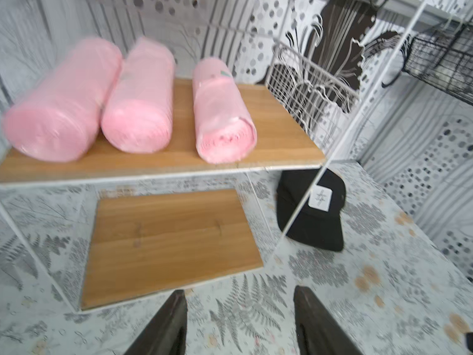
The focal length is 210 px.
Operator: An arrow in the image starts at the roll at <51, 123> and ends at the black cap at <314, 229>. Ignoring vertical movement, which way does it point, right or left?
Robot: right
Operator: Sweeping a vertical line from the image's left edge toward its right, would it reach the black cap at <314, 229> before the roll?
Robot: no
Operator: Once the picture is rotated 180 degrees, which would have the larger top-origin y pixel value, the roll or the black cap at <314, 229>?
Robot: the roll
